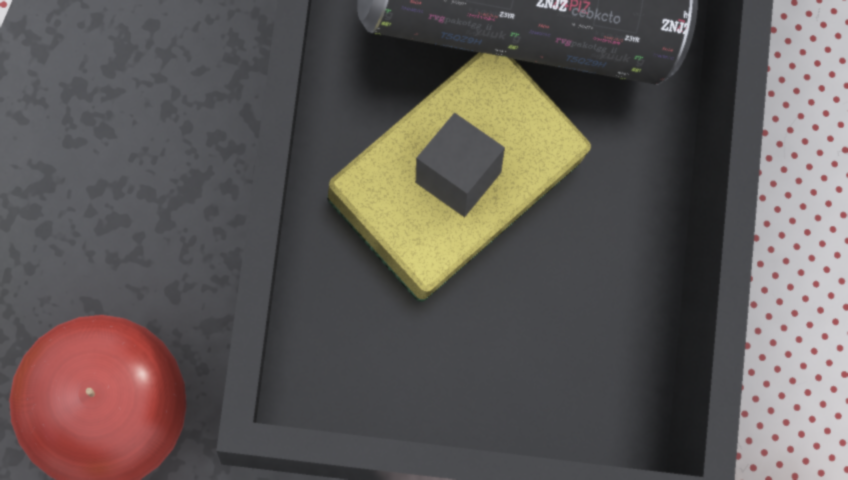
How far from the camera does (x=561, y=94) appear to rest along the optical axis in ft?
2.708

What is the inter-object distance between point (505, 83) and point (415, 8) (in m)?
0.064

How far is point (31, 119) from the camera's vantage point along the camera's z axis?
807 millimetres

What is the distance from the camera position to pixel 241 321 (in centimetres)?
72.3

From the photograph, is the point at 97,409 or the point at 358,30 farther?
the point at 358,30

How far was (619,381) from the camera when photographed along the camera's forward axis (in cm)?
80.4

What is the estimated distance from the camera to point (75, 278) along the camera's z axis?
796mm

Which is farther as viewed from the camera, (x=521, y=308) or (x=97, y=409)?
(x=521, y=308)

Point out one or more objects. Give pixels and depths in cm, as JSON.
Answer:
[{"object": "block", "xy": [459, 164], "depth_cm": 75.3}]

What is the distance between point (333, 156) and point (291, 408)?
0.111 metres

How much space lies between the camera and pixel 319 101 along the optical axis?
0.816 meters

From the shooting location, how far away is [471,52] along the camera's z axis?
2.709 feet

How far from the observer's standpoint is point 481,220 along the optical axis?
2.559 feet

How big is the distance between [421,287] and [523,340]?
5.8cm

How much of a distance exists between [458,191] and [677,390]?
13.3cm

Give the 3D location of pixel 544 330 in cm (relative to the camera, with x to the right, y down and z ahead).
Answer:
(5.2, 3.9, 80.5)

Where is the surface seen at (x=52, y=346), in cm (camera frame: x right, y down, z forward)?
(-14.6, 4.2, 73.5)
